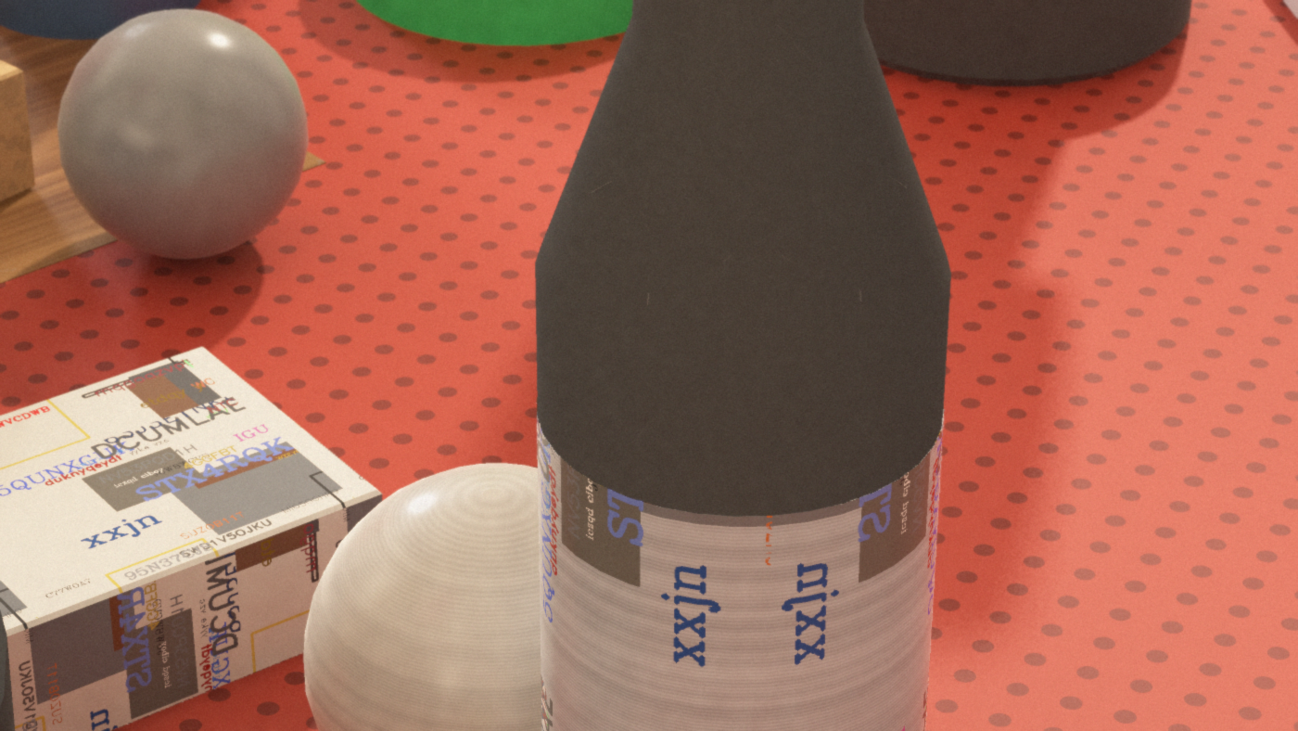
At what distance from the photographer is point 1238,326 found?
735 millimetres

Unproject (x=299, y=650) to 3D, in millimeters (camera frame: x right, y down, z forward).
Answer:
(-66, 54, 625)

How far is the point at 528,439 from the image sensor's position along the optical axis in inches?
27.29

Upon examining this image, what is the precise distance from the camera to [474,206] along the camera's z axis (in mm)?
783

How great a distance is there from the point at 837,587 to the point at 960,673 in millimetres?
158

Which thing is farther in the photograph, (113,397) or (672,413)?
(113,397)

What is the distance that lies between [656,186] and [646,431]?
0.035 metres

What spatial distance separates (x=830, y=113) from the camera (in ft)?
1.457

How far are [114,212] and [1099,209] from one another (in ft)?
0.761

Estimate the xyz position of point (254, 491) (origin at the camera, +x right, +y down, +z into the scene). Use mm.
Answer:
(-74, 24, 620)

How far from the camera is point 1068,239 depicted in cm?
77.0

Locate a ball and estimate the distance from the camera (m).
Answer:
(183, 134), 0.723 m

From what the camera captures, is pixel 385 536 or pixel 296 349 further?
pixel 296 349

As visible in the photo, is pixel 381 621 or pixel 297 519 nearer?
pixel 381 621

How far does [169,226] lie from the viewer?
733mm

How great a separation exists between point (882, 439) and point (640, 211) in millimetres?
48

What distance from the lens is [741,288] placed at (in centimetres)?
44.5

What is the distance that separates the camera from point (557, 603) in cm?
48.7
